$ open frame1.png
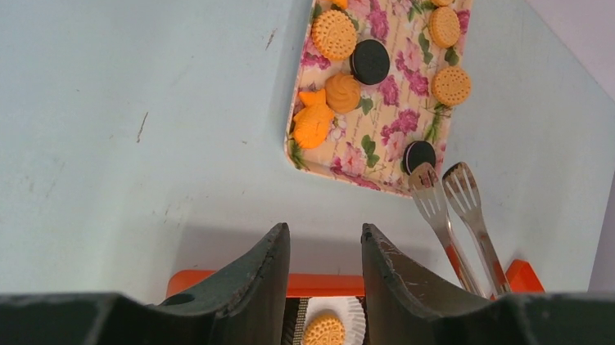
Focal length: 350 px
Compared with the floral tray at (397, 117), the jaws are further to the left in the image.
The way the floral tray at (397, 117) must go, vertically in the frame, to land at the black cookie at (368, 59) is up.
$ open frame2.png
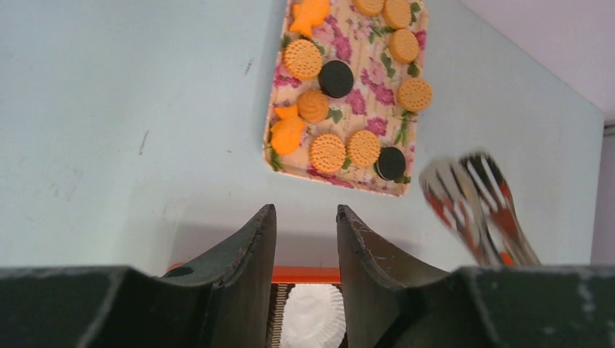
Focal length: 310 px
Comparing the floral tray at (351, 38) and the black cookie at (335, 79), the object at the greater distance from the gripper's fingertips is the floral tray.
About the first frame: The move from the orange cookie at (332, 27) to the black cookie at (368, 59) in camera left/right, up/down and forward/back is 3.8cm right, 2.4cm down and 2.4cm forward.
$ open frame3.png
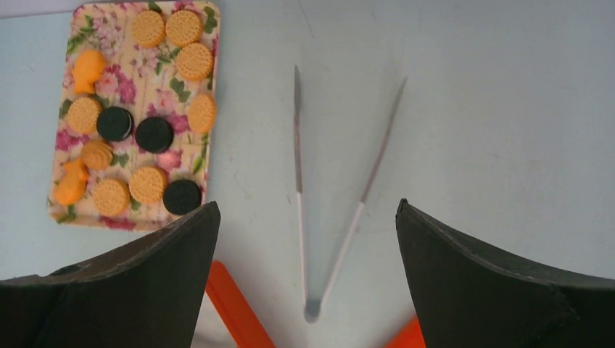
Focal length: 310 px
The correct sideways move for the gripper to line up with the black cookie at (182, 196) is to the left.
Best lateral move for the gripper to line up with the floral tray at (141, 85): left.
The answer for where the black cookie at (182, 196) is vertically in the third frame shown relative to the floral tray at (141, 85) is down.
